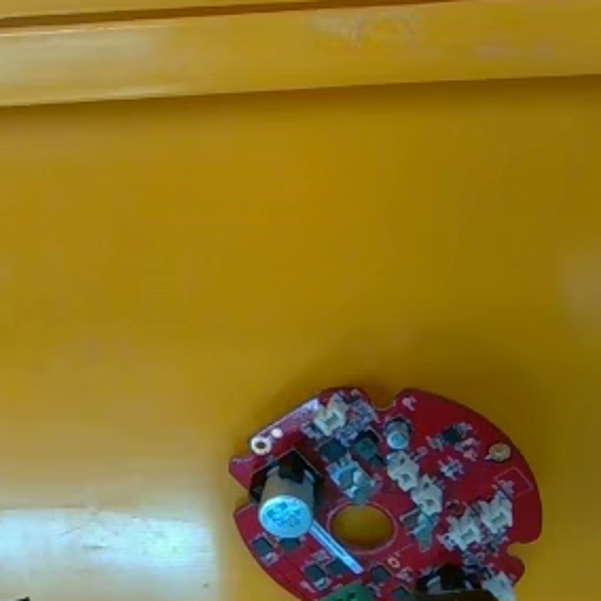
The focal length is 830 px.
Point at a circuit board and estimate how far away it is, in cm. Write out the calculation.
Pixel: (441, 485)
Opposite edges: (239, 456), (511, 545)
Apparent size = sqrt((511 - 239)^2 + (545 - 456)^2) = 286 px
Real size ≈ 8.7 cm
Distance from the camera = focal length * real size / apparent size = 830 * 8.7 / 286 = 25.2 cm
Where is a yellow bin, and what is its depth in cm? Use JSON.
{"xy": [96, 47], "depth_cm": 16.1}
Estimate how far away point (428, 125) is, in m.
0.227
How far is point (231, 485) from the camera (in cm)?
26.3
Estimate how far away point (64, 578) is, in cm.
27.8
